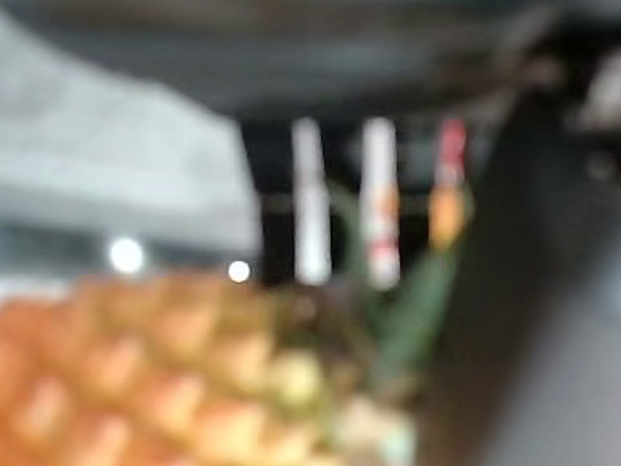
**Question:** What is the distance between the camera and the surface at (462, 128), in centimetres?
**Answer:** 11.1

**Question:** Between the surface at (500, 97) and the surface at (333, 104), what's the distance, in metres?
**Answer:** 0.022

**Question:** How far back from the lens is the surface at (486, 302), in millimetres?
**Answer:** 57

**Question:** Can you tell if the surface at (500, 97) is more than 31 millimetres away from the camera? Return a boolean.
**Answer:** true

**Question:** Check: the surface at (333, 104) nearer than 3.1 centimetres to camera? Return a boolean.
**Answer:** false

